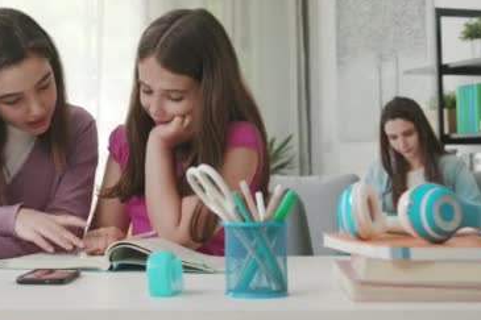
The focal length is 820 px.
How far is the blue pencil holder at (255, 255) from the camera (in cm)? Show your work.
Opposite edges: (255, 222), (255, 298)
Actual size ≈ 8.2 cm
Apparent size = 298 - 222 = 76 px
Distance from the camera = focal length × actual size / apparent size = 820 × 8.2 / 76 = 88.5 cm
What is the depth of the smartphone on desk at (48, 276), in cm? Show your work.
Opposite edges: (17, 277), (78, 277)
Actual size ≈ 7.6 cm
Apparent size = 78 - 17 = 61 px
Distance from the camera = focal length × actual size / apparent size = 820 × 7.6 / 61 = 102.2 cm
